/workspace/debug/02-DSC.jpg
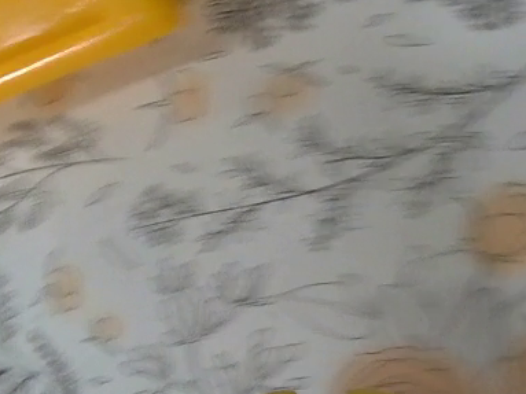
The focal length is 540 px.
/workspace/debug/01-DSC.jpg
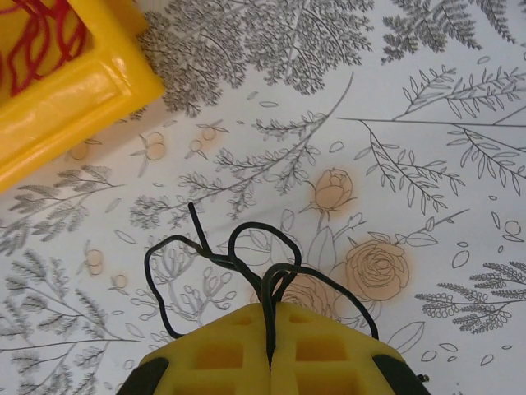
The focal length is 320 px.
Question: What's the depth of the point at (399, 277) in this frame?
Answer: 137 mm

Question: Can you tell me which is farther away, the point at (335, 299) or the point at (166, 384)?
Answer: the point at (335, 299)

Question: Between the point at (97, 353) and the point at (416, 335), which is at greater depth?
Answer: the point at (97, 353)

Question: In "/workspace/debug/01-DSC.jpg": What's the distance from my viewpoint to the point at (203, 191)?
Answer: 160 mm

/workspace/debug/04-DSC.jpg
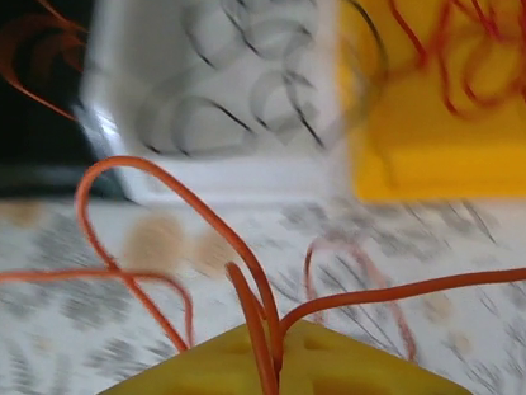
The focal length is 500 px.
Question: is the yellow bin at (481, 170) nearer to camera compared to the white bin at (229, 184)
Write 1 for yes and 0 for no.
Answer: 1

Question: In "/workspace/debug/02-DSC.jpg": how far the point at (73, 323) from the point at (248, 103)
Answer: 85 mm

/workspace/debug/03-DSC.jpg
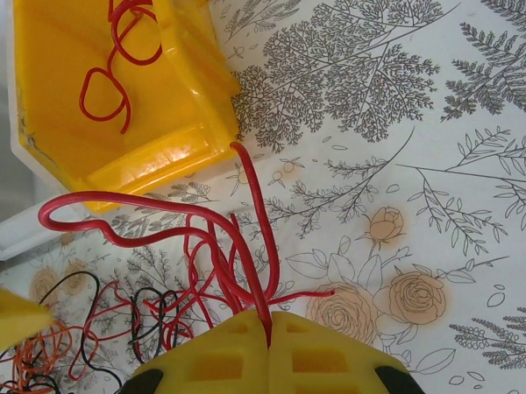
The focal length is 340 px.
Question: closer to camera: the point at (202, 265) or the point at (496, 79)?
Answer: the point at (496, 79)

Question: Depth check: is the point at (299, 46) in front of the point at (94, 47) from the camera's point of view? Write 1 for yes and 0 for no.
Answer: 1

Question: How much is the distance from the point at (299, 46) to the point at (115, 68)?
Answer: 164 mm

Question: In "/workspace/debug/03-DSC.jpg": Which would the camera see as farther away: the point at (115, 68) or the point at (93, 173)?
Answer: the point at (115, 68)

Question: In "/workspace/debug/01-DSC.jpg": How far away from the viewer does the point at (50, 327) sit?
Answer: 173 mm

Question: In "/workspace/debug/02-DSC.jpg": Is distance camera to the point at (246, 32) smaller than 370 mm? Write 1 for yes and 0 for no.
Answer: 1

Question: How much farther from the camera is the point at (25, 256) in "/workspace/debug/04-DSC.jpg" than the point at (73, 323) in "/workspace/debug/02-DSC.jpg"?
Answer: 162 mm

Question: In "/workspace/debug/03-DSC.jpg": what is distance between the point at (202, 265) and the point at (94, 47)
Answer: 204 mm

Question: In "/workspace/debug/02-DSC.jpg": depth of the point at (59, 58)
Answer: 134 mm

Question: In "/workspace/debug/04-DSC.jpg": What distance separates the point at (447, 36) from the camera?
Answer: 253 mm

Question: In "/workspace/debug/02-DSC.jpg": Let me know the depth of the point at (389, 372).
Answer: 133 mm

